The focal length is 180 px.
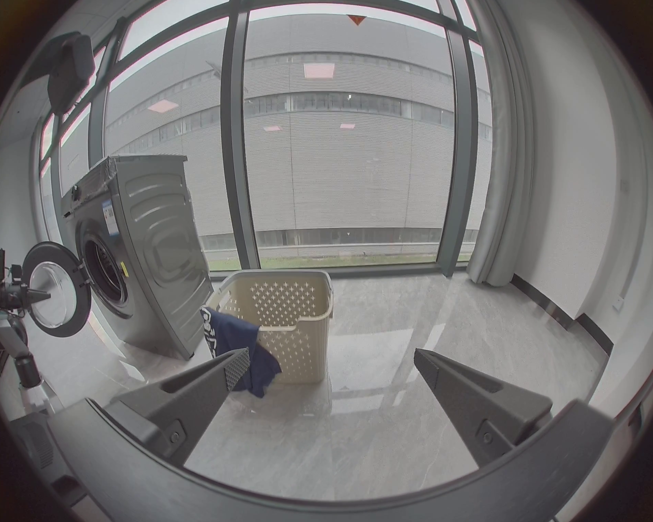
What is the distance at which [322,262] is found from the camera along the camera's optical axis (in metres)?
1.314

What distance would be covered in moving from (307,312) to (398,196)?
95.6cm

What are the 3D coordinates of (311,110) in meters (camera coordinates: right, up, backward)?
(-0.088, 0.886, -0.847)

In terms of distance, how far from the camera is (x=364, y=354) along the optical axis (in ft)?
2.301

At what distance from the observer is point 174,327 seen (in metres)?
0.552

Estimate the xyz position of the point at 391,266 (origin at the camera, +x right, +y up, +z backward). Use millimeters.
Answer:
(507, -41, -1334)

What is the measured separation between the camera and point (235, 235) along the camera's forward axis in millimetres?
1014

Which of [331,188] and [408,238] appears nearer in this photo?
[331,188]

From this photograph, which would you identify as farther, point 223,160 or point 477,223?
point 477,223

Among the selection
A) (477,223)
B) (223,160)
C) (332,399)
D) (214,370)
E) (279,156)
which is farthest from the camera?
(477,223)

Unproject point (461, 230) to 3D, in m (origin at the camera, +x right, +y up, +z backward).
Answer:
(0.973, 0.218, -1.077)

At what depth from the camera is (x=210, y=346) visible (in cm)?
44.1

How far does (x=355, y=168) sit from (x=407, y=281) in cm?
85.5

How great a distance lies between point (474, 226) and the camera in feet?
3.837

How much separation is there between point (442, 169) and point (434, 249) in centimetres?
63.7

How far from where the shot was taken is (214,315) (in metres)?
0.413

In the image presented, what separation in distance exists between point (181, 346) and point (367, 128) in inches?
58.75

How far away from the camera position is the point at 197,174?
3.067ft

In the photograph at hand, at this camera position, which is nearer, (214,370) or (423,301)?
(214,370)

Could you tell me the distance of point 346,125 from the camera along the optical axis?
0.900m

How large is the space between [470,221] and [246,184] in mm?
1660

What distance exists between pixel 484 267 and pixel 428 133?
103.2cm

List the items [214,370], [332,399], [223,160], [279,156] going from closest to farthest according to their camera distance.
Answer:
[214,370]
[332,399]
[223,160]
[279,156]
